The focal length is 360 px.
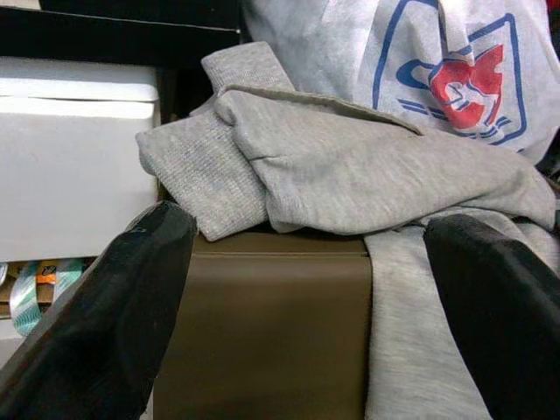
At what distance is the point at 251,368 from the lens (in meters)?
0.197

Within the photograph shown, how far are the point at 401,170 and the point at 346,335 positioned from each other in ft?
0.325

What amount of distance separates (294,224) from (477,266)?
12.0 centimetres

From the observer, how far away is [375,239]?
203 millimetres

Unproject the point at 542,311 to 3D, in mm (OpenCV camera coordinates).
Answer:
(44, 18, 60)

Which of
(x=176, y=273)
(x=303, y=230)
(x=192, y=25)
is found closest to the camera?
(x=176, y=273)

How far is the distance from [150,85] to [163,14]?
0.189 feet

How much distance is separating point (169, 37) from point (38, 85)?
0.099 metres

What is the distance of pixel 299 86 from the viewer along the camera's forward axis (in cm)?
28.0

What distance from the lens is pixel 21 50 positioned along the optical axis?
0.770 feet

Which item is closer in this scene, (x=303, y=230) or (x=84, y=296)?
(x=84, y=296)

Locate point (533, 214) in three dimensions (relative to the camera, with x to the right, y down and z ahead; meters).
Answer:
(0.160, 0.005, 0.225)

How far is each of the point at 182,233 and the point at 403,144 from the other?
176 millimetres

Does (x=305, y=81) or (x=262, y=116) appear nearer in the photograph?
(x=262, y=116)

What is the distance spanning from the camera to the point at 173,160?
188mm

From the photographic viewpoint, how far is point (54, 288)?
374mm

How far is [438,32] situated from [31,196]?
33.7 cm

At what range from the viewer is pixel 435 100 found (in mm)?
281

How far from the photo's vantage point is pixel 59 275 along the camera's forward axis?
37.0 cm

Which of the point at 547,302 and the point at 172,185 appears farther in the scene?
the point at 172,185

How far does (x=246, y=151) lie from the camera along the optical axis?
0.181 meters

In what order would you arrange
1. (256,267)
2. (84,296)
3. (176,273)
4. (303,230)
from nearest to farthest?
1. (84,296)
2. (176,273)
3. (256,267)
4. (303,230)

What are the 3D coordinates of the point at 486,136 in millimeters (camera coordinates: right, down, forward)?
(168, -57, 290)
